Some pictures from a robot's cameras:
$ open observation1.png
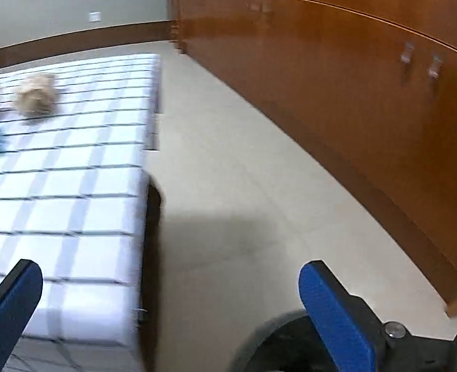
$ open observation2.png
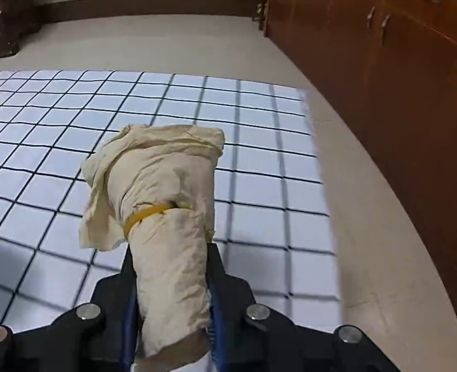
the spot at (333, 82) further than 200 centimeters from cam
Nope.

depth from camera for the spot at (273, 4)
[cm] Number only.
179.2

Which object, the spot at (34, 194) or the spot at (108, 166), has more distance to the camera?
spot at (34, 194)

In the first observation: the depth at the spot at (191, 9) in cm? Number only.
181.2

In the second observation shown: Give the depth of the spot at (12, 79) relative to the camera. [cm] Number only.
37.9

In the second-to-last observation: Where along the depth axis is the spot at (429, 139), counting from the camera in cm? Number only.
65.5

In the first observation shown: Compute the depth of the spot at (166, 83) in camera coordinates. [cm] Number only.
167.1

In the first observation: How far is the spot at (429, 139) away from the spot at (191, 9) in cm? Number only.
173.0

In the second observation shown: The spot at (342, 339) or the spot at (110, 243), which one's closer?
spot at (342, 339)

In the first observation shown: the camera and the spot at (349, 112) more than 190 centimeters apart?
Nope.

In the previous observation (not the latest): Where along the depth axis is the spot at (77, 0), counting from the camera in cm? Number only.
202.1

